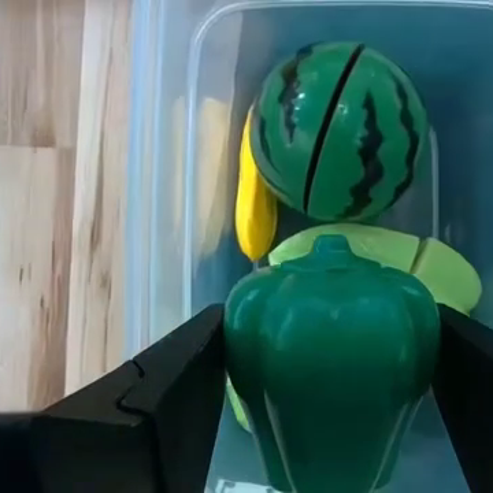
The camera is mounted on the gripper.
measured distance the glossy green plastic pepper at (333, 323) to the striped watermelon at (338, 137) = 6.8 centimeters.
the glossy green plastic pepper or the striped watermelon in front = The glossy green plastic pepper.
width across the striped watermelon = 5.6 centimeters.
